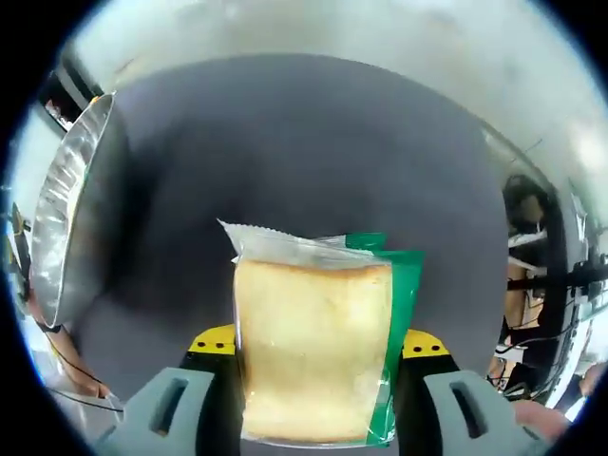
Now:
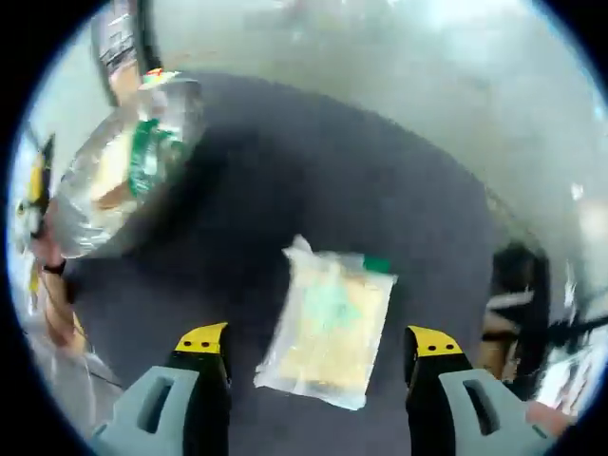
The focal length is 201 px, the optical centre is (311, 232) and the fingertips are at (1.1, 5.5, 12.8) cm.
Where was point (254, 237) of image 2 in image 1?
[203, 242]
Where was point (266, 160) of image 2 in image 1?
[205, 150]
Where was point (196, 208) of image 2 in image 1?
[141, 225]
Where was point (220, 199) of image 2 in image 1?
[162, 209]
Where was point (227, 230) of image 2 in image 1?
[174, 240]
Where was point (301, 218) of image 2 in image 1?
[255, 205]
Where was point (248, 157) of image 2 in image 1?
[185, 152]
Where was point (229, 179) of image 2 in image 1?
[169, 182]
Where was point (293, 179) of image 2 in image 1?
[239, 162]
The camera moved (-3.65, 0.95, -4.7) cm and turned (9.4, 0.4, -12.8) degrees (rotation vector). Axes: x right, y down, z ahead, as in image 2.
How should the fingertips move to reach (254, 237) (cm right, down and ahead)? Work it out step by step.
Match in image 1: (203, 242)
Lens distortion: too large to triangulate
Depth by eye ≈ 20.1 cm
Right of the camera ≈ -5.9 cm
Down from the camera ≈ 0.5 cm
From the fingertips = (right, down, depth) − fingertips = (-5.9, 0.5, 20.1) − (1.1, 5.5, 12.8) = (-7.0, -5.0, 7.3) cm
Between the fingers? no
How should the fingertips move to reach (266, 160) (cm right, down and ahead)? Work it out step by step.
Match in image 1: (205, 150)
Lens distortion: too large to triangulate
Depth by eye ≈ 24.3 cm
Right of the camera ≈ -5.9 cm
Down from the camera ≈ -9.4 cm
From the fingertips = (right, down, depth) − fingertips = (-5.9, -9.4, 24.3) − (1.1, 5.5, 12.8) = (-7.0, -14.9, 11.5) cm
Between the fingers? no
